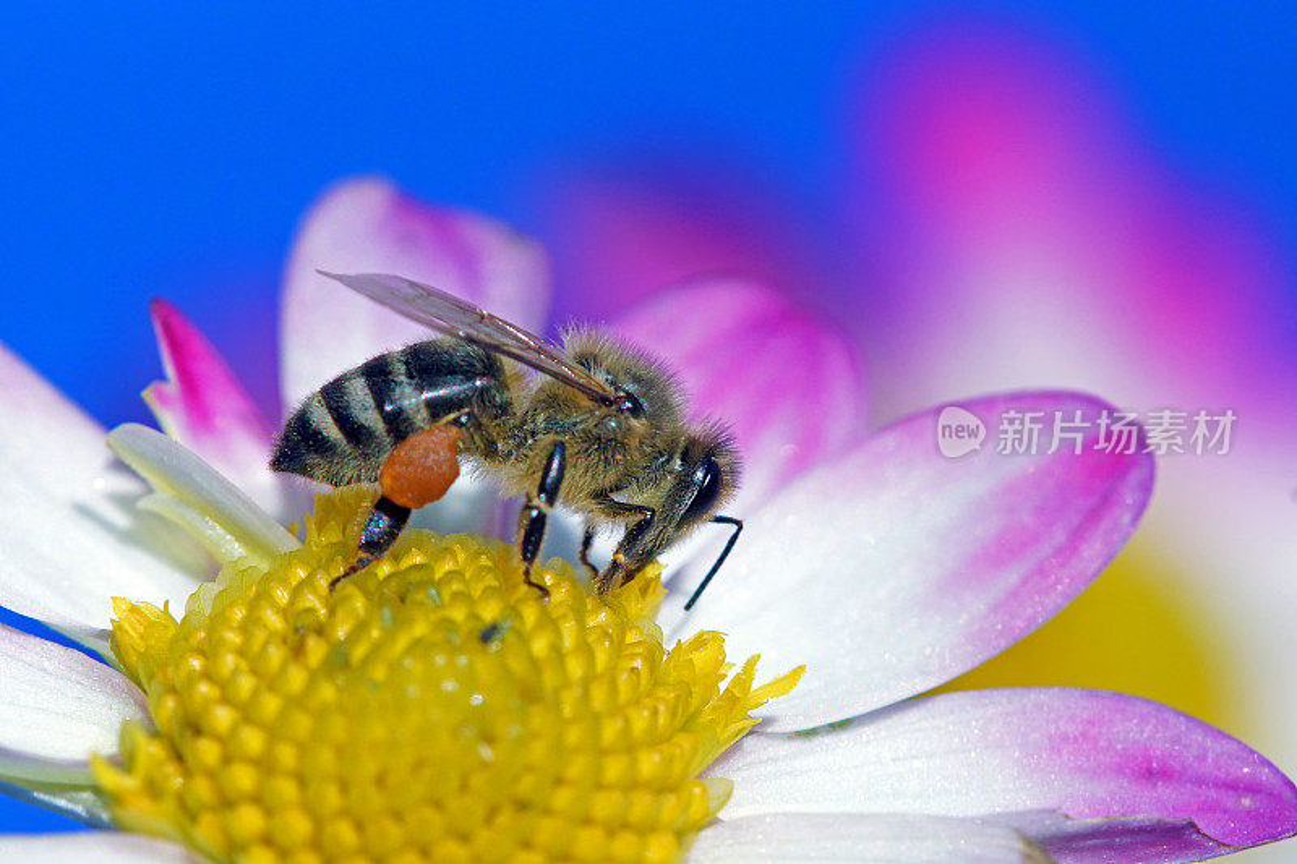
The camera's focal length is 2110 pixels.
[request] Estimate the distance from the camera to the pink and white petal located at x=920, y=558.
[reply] About 6.3 cm
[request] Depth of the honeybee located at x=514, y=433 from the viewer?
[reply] About 5.7 cm
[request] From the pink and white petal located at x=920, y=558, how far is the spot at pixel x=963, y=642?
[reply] About 0.3 cm
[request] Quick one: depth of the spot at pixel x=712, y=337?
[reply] About 7.1 cm
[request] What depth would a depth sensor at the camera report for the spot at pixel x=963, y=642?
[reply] About 6.1 cm
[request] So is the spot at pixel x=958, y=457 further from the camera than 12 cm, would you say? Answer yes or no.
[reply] No
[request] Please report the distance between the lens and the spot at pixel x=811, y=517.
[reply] About 6.5 cm
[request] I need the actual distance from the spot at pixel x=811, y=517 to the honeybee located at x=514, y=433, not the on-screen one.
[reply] About 1.2 cm
